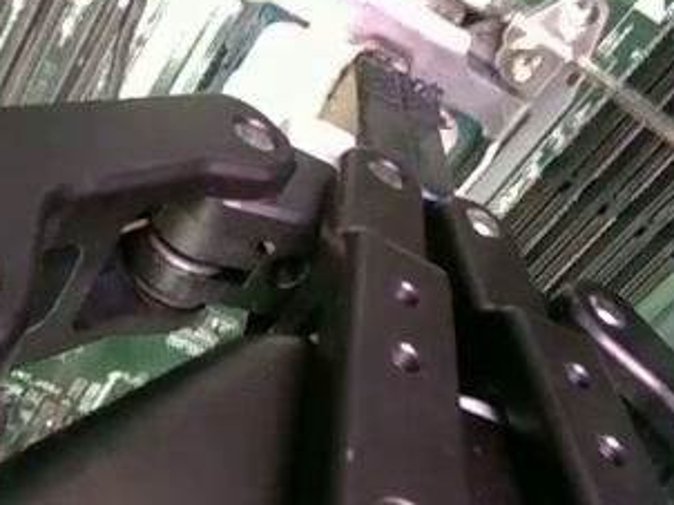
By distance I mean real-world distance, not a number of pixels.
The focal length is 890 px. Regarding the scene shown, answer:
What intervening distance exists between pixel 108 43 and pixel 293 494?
0.12m

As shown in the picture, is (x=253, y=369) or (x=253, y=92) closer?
(x=253, y=369)

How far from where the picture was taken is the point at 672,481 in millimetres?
109

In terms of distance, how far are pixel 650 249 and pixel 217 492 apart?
145 millimetres

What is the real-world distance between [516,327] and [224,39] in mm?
89

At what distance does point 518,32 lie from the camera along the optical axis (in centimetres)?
16.0

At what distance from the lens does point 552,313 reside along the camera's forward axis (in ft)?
0.40

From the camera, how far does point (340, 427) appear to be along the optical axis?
0.236ft

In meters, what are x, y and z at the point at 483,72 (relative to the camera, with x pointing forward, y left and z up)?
(0.164, -0.027, 0.034)

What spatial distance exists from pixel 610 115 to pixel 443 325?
98 millimetres

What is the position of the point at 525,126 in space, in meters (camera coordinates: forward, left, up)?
(0.174, -0.037, 0.025)

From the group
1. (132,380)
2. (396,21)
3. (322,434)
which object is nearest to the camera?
(322,434)

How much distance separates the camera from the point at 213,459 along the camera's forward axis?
72 mm

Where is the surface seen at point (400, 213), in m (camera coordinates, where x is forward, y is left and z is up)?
(0.113, -0.008, 0.005)

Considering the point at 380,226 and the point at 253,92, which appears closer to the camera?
the point at 380,226

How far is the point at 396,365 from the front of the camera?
8.2 cm

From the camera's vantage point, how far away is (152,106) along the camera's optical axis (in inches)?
4.16

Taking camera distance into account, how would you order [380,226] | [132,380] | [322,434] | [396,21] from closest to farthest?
[322,434]
[380,226]
[396,21]
[132,380]

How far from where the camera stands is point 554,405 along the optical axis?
0.290 feet

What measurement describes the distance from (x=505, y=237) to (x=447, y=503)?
2.53 inches

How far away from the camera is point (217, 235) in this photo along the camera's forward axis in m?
0.11

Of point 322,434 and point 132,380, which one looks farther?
point 132,380

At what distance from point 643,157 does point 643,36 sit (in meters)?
0.03
